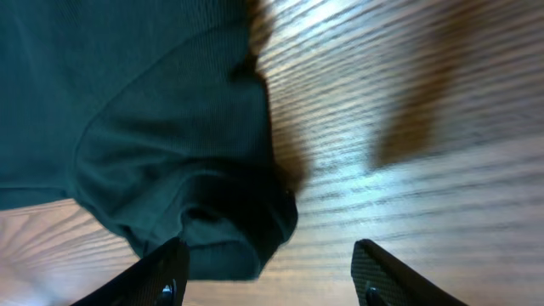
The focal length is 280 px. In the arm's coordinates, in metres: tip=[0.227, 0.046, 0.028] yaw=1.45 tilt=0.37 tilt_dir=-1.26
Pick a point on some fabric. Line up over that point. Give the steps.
Fabric: pixel (134, 124)
Spot straight below the gripper: (300, 179)
Gap right in the image ≈ -0.081 m
Gap up in the image ≈ 0.019 m
Image right, in the arm's axes = (cos(yaw), sin(yaw)) = (cos(1.45), sin(1.45)) = (0.121, 0.993)
Image up, in the arm's axes = (-sin(yaw), cos(yaw)) = (-0.993, 0.121)
Move = gap right × image right + gap up × image up = -0.081 × (0.121, 0.993) + 0.019 × (-0.993, 0.121) = (-0.029, -0.078) m
Target = tip + move = (0.227, 0.046) + (-0.029, -0.078) = (0.198, -0.032) m
Distance to move = √((-0.029)² + (-0.078)²) = 0.083 m
Lined up already (within 0.02 m)? 0.083 ≥ 0.02, so no
